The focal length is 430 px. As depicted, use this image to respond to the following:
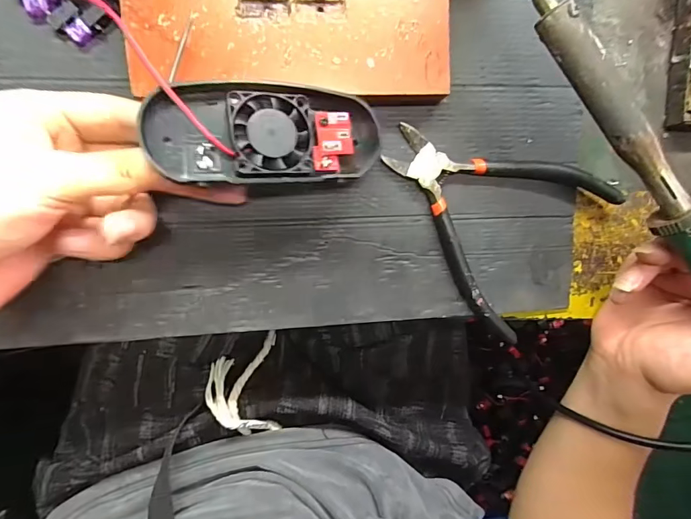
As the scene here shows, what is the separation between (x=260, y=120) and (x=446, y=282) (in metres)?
0.149

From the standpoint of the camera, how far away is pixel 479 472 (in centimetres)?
41.0

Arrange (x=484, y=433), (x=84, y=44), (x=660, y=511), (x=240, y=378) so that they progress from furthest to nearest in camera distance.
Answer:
1. (x=660, y=511)
2. (x=484, y=433)
3. (x=240, y=378)
4. (x=84, y=44)

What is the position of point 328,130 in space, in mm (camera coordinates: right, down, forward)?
(-9, -70, 234)

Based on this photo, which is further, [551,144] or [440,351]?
[440,351]

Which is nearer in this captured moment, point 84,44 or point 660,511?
point 84,44

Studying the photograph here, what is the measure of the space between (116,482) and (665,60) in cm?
51.2

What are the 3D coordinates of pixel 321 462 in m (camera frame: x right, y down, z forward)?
(-0.018, 0.166, 0.353)

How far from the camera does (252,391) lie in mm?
355

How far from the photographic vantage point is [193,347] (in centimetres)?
35.7

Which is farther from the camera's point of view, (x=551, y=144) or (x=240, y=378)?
(x=240, y=378)

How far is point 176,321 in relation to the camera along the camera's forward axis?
0.270 meters

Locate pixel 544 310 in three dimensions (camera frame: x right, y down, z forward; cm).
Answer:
(13.9, 3.6, 28.5)

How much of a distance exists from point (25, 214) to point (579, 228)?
0.993ft

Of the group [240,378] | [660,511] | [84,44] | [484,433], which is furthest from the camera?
[660,511]

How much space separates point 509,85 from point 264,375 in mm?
287

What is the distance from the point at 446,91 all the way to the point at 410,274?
0.368 ft

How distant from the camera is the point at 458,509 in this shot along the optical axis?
1.336ft

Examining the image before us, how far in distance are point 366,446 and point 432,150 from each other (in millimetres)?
259

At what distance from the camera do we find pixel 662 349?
0.754 ft

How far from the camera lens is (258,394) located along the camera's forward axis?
355 mm

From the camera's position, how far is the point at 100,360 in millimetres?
378

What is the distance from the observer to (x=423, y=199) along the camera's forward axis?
10.63 inches
